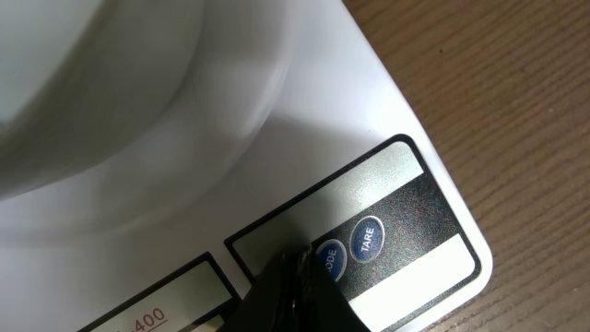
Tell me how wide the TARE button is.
Roughly 11 mm.
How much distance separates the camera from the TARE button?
Roughly 97 mm.
